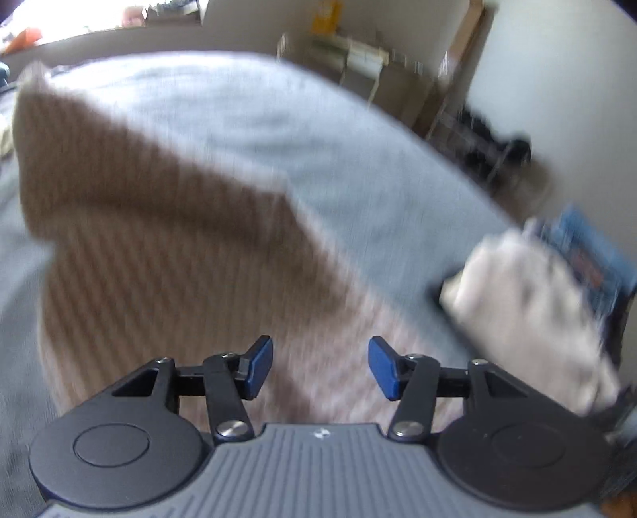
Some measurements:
Distance of the surface at (259, 137) from the lens?
A. 31.2 cm B. 46.2 cm C. 21.1 cm
B. 46.2 cm
Tell me the distance between the camera and the surface at (445, 129).
A. 97.0 cm B. 217.4 cm C. 145.2 cm
C. 145.2 cm
Need depth of the surface at (506, 176) from the camera.
A. 266.6 cm B. 558.7 cm C. 127.2 cm D. 60.7 cm
C. 127.2 cm
Relative to the camera, is the surface at (427, 53) farther off than the surface at (254, 129)?
A. No B. Yes
B. Yes
I'm trying to figure out if the surface at (555, 289) or the surface at (124, 289) is closer to the camera. Which?
A. the surface at (124, 289) B. the surface at (555, 289)
A. the surface at (124, 289)
Not the pixel distance, the real one: how far is the surface at (555, 289) from the surface at (427, 53)?
A. 393.8 cm B. 188.4 cm
B. 188.4 cm
